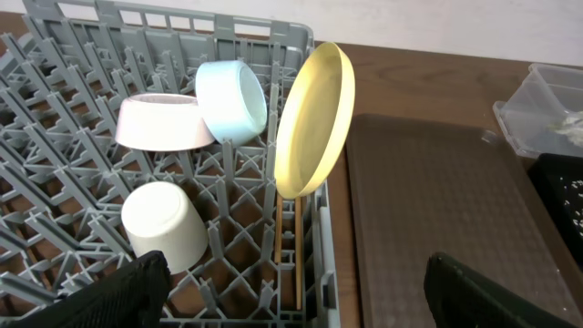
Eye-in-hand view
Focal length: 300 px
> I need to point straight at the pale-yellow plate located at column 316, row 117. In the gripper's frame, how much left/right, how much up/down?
Right by 2.8 centimetres and down by 3.7 centimetres
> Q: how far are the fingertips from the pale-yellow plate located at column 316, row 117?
29.0 centimetres
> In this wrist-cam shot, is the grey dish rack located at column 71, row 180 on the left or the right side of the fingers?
Left
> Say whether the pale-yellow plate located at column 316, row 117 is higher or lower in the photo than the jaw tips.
Higher
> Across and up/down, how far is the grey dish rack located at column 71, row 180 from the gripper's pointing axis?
Left by 23.2 centimetres and down by 7.8 centimetres
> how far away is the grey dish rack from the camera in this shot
30.6 centimetres
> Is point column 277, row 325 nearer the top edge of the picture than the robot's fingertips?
No
